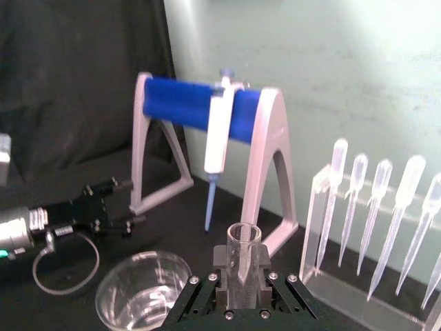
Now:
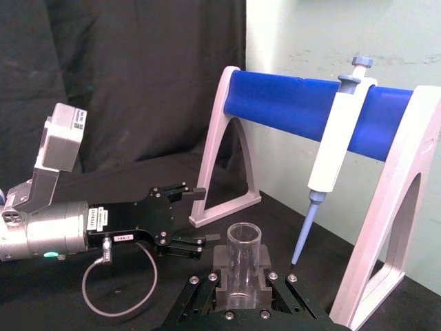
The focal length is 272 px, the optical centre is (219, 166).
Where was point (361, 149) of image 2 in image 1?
[239, 136]
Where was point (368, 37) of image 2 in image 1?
[270, 31]
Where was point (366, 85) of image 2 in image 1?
[231, 90]
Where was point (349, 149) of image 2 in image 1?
[230, 137]
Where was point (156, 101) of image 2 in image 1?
[89, 105]
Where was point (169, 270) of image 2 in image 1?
[113, 253]
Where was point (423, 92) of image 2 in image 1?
[265, 93]
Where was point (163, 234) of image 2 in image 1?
[97, 223]
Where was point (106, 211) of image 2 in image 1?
[45, 211]
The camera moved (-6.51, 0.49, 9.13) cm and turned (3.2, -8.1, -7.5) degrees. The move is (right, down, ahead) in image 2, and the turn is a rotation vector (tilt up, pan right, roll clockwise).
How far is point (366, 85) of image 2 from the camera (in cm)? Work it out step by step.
In image 1: (231, 90)
Lens distortion: small
Corrected for the turn = (231, 90) rotated by (-3.2, 8.1, 7.5) degrees = (278, 110)
Disparity in x = 278 - 366 = -88 px
Pixels from centre = 278 - 219 = 59 px
Depth = (focal length * move right - pixels from centre * move ahead) / disparity = (272 * (-6.51) - 59 * 9.13) / (-88) = (-1770.72 - 538.67) / (-88) = -2309.39 / (-88) = 26.2 cm
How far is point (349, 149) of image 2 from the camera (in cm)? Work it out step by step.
In image 1: (230, 137)
Lens distortion: small
Corrected for the turn = (230, 137) rotated by (-3.2, 8.1, 7.5) degrees = (272, 156)
Disparity in x = 272 - 349 = -77 px
Pixels from centre = 272 - 219 = 53 px
Depth = (focal length * move right - pixels from centre * move ahead) / disparity = (272 * (-6.51) - 53 * 9.13) / (-77) = (-1770.72 - 483.89) / (-77) = -2254.61 / (-77) = 29.3 cm
